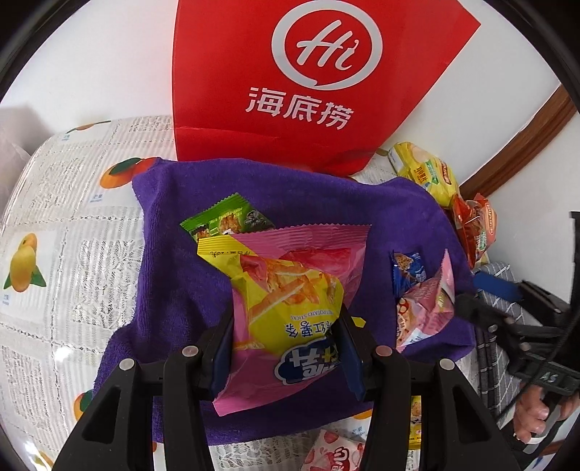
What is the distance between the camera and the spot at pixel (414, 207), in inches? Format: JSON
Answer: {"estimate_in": 9.9}
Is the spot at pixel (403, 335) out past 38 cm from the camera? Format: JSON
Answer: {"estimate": false}
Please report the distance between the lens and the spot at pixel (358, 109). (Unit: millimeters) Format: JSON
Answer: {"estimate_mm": 167}
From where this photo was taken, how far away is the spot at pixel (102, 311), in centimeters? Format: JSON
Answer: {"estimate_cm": 12.9}
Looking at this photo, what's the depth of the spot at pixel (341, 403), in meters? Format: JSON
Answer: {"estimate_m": 0.133}
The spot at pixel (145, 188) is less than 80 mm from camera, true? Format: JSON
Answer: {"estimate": false}
